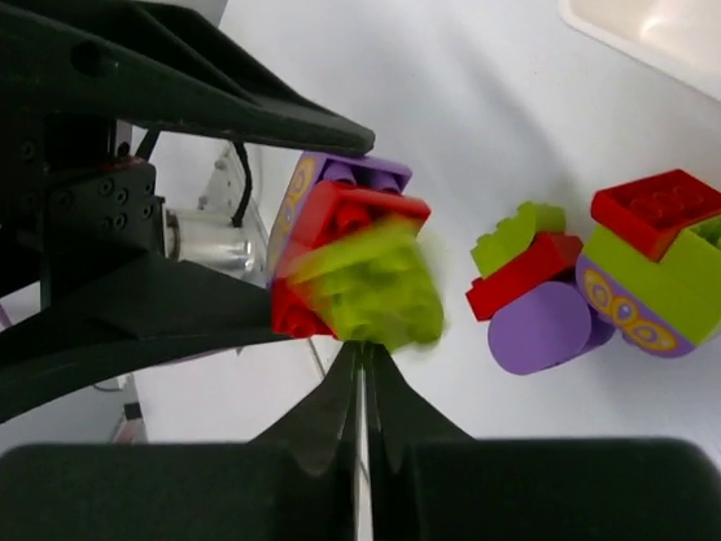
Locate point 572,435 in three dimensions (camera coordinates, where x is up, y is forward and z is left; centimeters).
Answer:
(-9.2, 27.9, -11.8)

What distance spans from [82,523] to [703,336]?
23.0cm

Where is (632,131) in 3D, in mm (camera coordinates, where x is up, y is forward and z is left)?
(70, 253, -137)

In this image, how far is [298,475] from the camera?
0.039 m

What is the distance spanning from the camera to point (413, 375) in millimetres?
375

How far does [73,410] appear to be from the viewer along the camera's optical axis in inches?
51.31

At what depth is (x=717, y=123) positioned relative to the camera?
224mm

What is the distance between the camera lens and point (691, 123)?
0.760ft

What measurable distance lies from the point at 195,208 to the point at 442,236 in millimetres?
413

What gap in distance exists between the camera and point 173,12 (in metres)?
0.166

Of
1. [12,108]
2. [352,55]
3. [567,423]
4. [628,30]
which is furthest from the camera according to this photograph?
[352,55]

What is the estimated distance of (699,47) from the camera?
228mm

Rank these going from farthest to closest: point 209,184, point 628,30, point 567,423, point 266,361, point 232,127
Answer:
point 209,184
point 266,361
point 567,423
point 628,30
point 232,127

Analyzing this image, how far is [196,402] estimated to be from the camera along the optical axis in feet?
2.237

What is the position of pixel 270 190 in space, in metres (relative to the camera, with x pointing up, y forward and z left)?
(0.083, 0.531, 0.093)

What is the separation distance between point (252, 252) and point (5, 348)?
1.298 ft

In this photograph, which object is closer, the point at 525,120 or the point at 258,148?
the point at 525,120

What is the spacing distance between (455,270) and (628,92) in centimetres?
14.5

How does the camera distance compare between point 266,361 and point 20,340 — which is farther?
point 266,361

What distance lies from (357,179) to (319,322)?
0.049 metres

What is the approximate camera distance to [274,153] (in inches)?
20.70

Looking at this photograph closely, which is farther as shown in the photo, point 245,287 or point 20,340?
point 245,287

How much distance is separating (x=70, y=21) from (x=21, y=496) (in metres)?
0.140
